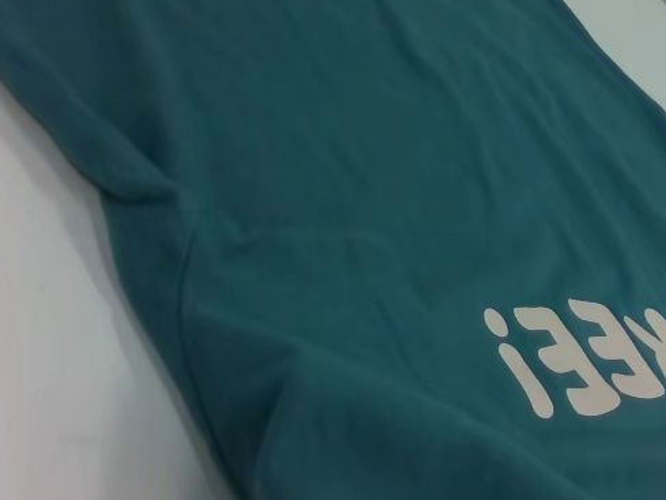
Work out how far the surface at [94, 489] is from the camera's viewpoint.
approximately 0.202 m
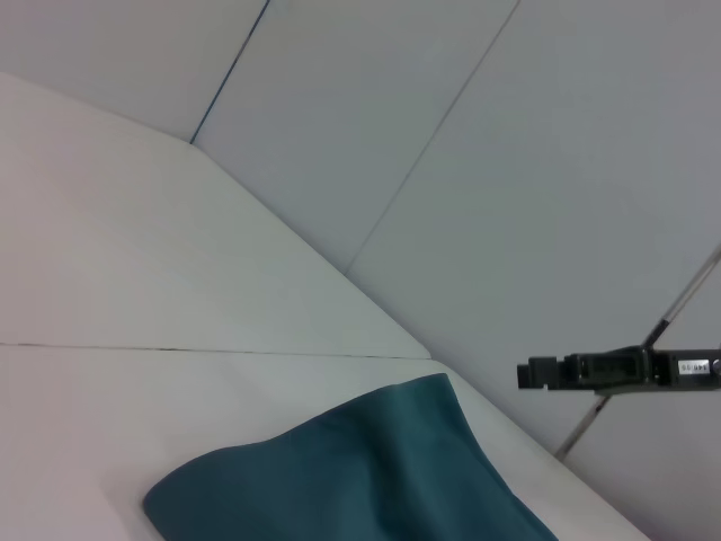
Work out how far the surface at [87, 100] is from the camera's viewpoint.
approximately 0.992 m
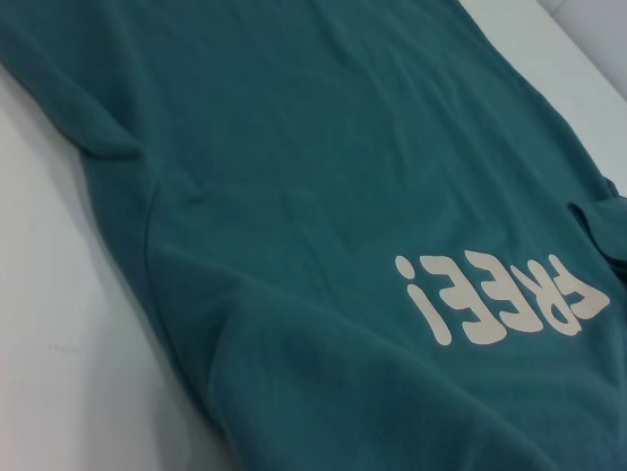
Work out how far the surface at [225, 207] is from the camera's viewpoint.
approximately 0.284 m
